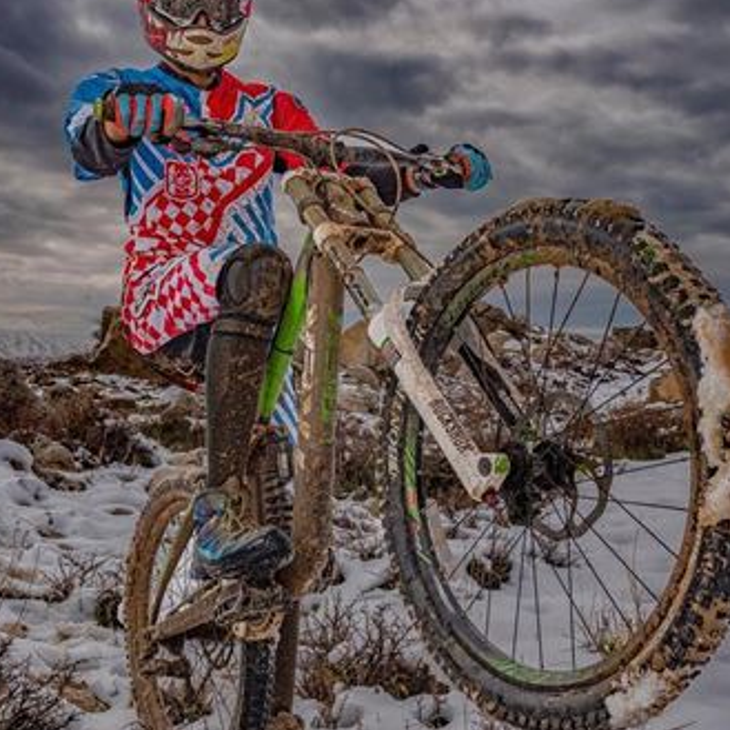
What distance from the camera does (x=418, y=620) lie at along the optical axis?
2.00 meters

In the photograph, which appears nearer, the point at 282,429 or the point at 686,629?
the point at 686,629

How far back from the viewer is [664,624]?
151 cm

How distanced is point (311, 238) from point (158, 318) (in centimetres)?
47

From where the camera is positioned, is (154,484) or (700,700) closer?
(700,700)

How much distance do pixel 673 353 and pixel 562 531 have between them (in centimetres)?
37

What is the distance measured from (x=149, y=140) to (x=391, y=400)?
27.3 inches

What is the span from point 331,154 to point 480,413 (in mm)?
660

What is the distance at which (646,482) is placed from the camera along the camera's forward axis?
2.02 meters

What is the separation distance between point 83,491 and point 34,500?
0.49 metres

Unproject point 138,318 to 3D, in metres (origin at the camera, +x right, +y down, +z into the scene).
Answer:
(-0.53, -0.11, 2.70)

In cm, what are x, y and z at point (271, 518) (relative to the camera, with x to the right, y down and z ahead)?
(-21, 35, 261)

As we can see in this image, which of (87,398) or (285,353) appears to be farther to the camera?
(87,398)

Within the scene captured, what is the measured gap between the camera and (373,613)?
360 cm

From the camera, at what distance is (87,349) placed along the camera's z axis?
130 inches

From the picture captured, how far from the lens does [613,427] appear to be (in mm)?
1796

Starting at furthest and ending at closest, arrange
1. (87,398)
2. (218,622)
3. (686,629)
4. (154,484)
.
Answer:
(87,398), (154,484), (218,622), (686,629)

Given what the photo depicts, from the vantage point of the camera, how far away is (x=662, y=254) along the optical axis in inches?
61.9

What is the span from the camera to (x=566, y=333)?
6.08ft

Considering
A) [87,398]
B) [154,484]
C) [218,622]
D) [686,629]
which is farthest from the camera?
[87,398]

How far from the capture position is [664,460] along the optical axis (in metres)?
1.75

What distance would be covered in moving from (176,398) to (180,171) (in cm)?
509

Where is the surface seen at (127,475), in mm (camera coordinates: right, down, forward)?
(-1283, 600, 6199)
